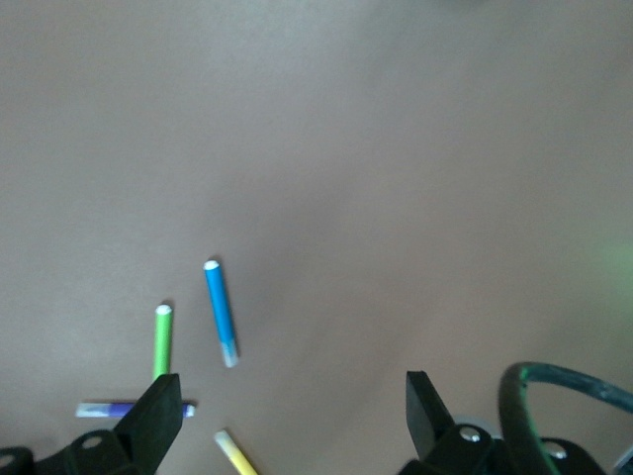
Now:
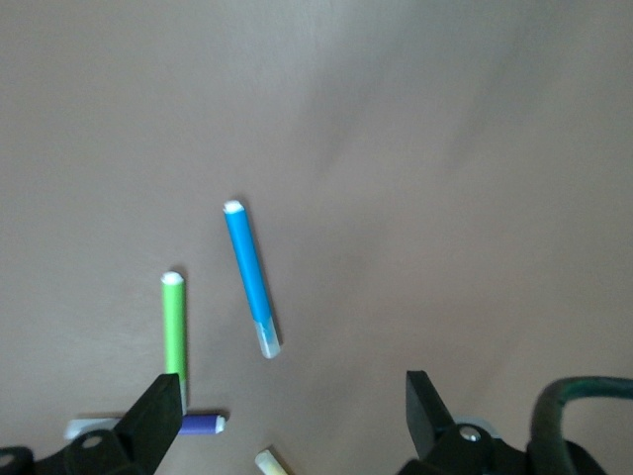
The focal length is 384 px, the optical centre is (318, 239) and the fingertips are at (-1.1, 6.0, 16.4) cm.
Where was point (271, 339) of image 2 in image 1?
[232, 354]
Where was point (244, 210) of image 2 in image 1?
[219, 266]
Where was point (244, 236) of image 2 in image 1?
[217, 284]
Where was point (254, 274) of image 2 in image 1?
[223, 310]
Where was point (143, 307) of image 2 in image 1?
[140, 326]
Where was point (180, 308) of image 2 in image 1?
[167, 330]
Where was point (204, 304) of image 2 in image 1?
[185, 327]
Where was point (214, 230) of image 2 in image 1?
[197, 277]
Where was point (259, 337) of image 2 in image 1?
[223, 353]
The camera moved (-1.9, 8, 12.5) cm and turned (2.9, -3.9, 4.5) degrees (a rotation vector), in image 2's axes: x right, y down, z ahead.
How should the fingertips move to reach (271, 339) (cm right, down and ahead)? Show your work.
In image 1: (232, 354)
Lens distortion: small
Without the rotation = (232, 354) rotated by (-2.9, 3.9, -4.5) degrees = (268, 379)
Disparity in y = 379 − 339 = 40 px
Pixels from centre = 379 − 239 = 140 px
Depth = (focal length × move down − pixels from centre × move ahead) ÷ disparity = (384 × 8 − 140 × 12.5) ÷ 40 = (3072 − 1750) ÷ 40 = 1322 ÷ 40 = 33.0 cm
Right of the camera = (x − centre x) × depth ÷ focal length = (271 − 318) × 33.0 ÷ 384 = -4.0 cm
Down from the camera = (y − centre y) × depth ÷ focal length = (339 − 239) × 33.0 ÷ 384 = 8.6 cm
From the fingertips = (right, down, depth) − fingertips = (-4.0, 8.6, 33.0) − (-1.1, 6.0, 16.4) = (-2.9, 2.6, 16.6) cm
Is that point where the fingertips would close? no
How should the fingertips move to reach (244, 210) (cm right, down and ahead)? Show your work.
In image 1: (219, 266)
Lens distortion: small
Without the rotation = (219, 266) rotated by (-2.9, 3.9, -4.5) degrees = (249, 292)
Disparity in y = 292 − 210 = 82 px
Pixels from centre = 292 − 239 = 53 px
Depth = (focal length × move down − pixels from centre × move ahead) ÷ disparity = (384 × 8 − 53 × 12.5) ÷ 82 = (3072 − 662.5) ÷ 82 = 2409.5 ÷ 82 = 29.4 cm
Right of the camera = (x − centre x) × depth ÷ focal length = (244 − 318) × 29.4 ÷ 384 = -5.7 cm
Down from the camera = (y − centre y) × depth ÷ focal length = (210 − 239) × 29.4 ÷ 384 = -2.2 cm
From the fingertips = (right, down, depth) − fingertips = (-5.7, -2.2, 29.4) − (-1.1, 6.0, 16.4) = (-4.6, -8.2, 13.0) cm
Is that point where the fingertips would close? no
